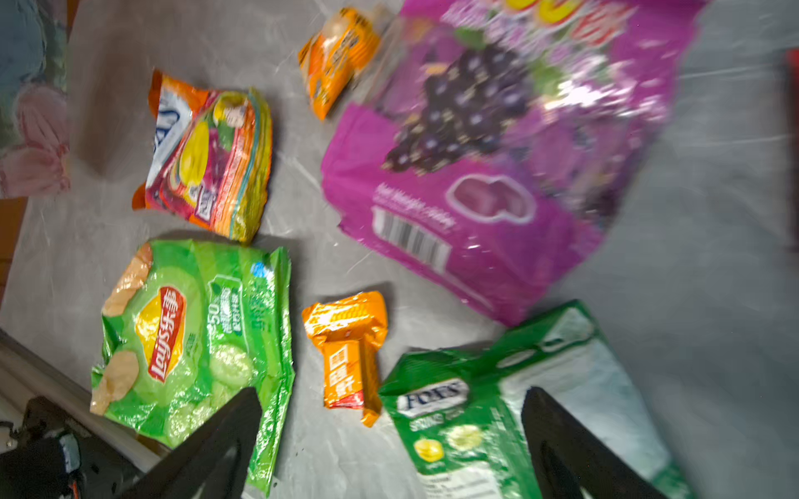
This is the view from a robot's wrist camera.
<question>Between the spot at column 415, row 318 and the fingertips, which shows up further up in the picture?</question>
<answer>In the picture, the spot at column 415, row 318 appears further up.</answer>
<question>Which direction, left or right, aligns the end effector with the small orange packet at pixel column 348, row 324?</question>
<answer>Left, that's it.</answer>
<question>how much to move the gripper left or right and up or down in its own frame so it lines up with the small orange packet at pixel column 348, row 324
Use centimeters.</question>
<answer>Go 3.3 centimeters left and 5.2 centimeters down.</answer>
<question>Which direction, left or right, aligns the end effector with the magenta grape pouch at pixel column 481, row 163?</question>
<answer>Right, that's it.</answer>
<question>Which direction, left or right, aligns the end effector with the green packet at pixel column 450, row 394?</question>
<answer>Right, that's it.</answer>
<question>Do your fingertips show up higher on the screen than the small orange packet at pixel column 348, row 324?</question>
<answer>No.</answer>
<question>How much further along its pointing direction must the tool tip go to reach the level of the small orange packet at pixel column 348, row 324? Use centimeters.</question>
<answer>Estimated 9.5 centimeters.</answer>
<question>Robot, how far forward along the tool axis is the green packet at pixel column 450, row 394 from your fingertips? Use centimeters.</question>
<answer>4.8 centimeters from the fingertips.</answer>
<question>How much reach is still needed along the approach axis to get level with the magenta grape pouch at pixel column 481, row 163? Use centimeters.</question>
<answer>Around 7.8 centimeters to go.</answer>
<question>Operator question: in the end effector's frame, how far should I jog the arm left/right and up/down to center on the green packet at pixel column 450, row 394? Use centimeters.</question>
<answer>The gripper should go 3.4 centimeters right and 5.9 centimeters down.</answer>
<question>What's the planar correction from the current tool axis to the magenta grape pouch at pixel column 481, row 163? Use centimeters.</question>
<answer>You'd move 4.3 centimeters right and 5.9 centimeters up.</answer>
